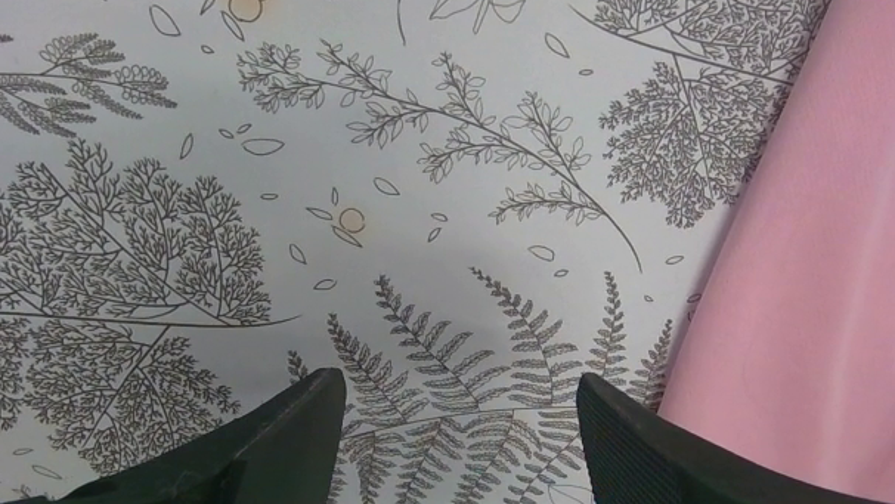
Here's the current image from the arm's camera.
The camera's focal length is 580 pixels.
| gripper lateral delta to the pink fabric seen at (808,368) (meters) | 0.12 right |
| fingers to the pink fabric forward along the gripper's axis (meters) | 0.03 |
